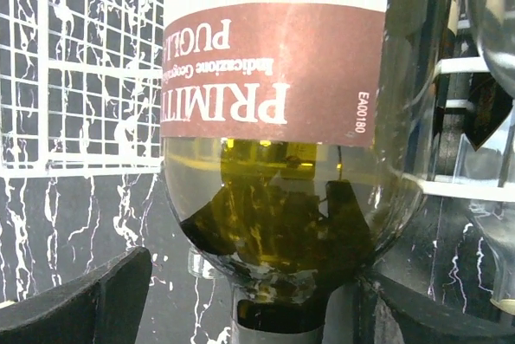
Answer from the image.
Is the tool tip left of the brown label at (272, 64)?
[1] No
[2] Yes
2
